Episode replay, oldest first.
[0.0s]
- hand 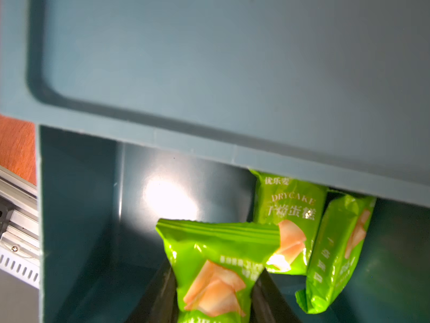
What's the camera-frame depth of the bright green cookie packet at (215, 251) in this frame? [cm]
6.7cm

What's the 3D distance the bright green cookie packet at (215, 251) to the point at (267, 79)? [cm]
5.8cm

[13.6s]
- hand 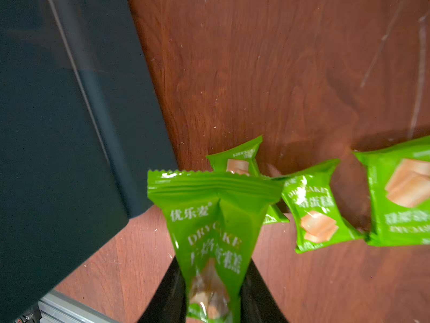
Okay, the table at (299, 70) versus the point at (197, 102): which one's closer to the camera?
the table at (299, 70)

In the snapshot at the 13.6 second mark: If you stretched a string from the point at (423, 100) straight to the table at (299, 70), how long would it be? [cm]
8.1cm

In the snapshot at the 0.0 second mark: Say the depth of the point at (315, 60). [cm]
5.5cm

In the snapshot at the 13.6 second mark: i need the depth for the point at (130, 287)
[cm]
27.1cm

